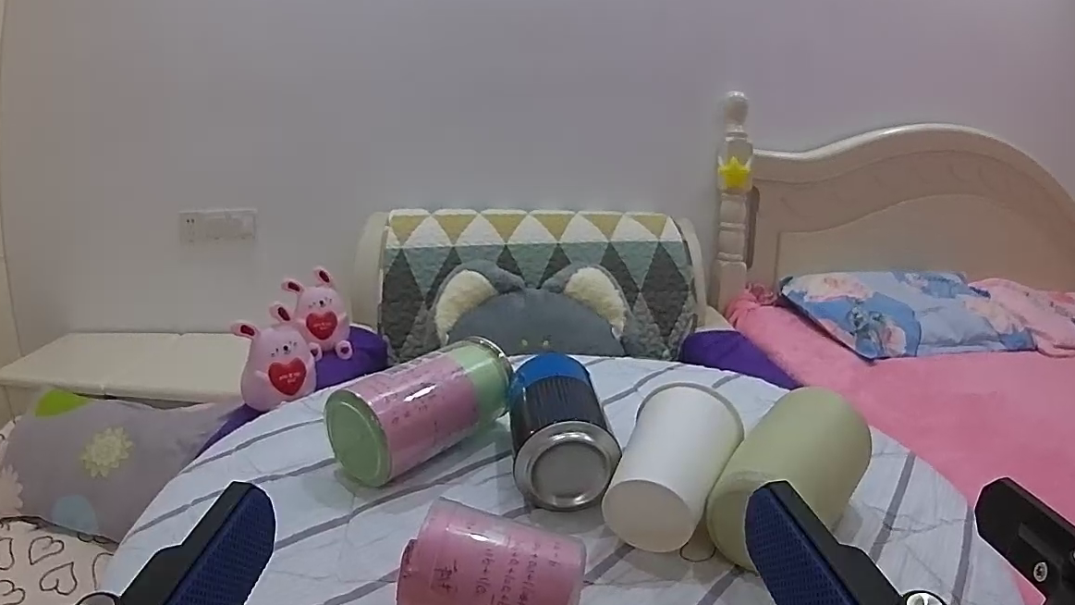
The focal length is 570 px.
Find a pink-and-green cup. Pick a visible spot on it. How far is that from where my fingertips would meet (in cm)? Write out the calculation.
Where the fingertips would meet: pixel (505, 469), depth ≈ 13.1 cm
Pink-and-green cup: pixel (418, 412), depth ≈ 35.5 cm
Forward = object depth - fingertip depth = 35.5 - 13.1 = 22.4 cm
Right of the fingertips ≈ -5.5 cm
Down from the fingertips ≈ 2.3 cm
Straight-line distance = √(forward² + right² + down²) = √(22.4² + (-5.5)² + 2.3²) = 23.2 cm
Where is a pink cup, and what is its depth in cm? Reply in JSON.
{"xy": [489, 589], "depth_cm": 20.2}
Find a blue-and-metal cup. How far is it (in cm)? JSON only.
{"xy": [561, 439], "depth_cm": 31.9}
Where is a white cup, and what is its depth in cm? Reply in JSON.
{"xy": [674, 467], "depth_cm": 28.3}
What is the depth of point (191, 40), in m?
1.184
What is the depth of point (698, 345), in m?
1.072
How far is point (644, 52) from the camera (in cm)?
120.0
